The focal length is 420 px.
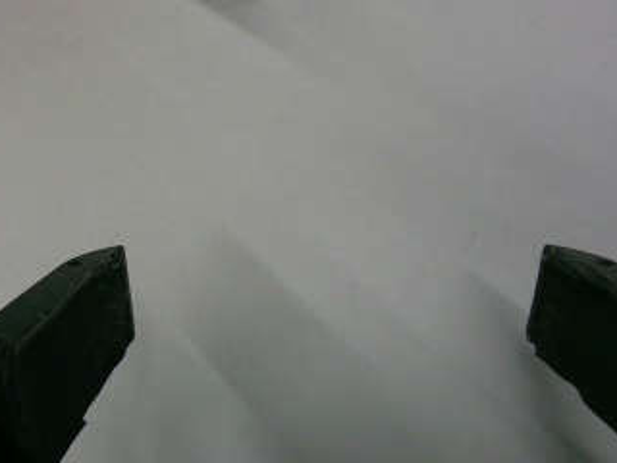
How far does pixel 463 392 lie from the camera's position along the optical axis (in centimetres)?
10.2

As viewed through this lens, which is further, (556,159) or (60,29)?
(60,29)

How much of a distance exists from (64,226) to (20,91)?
0.243 feet

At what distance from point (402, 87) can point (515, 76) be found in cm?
3.8

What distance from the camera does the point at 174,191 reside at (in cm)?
13.5

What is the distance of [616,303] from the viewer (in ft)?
0.22

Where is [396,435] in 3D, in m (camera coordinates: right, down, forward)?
(0.020, 0.048, 0.099)

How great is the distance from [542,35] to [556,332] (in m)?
0.12

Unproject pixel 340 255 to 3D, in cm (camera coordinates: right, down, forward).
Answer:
(0.9, 0.7, 12.1)

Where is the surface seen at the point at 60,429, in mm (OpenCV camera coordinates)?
(-39, 31, 63)

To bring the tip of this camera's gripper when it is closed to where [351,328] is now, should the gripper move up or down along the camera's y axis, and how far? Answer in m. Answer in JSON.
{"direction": "down", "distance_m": 0.019}

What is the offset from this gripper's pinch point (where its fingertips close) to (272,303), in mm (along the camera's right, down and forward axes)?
(-14, 14, 3)

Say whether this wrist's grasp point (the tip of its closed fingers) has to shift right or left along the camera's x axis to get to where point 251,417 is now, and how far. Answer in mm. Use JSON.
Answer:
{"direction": "left", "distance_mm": 18}

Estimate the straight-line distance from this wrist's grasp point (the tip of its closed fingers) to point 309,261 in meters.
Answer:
0.009

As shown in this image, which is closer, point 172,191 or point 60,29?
point 172,191

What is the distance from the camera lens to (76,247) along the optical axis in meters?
0.13

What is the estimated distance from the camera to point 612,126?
0.433 ft

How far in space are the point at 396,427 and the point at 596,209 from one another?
0.08 metres

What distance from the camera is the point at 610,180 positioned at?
12.4cm

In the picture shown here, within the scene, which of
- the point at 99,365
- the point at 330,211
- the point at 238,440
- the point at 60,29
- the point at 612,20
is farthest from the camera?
the point at 60,29

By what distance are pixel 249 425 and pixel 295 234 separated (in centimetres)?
5.3

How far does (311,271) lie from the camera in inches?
4.69

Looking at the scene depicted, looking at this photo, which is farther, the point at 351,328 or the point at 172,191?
the point at 172,191

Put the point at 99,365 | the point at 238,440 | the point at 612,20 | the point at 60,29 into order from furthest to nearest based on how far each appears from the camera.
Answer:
the point at 60,29 > the point at 612,20 > the point at 238,440 > the point at 99,365

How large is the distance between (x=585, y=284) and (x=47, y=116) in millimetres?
178

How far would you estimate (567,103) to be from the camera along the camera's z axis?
13.7 cm

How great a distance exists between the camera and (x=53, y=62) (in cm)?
17.0
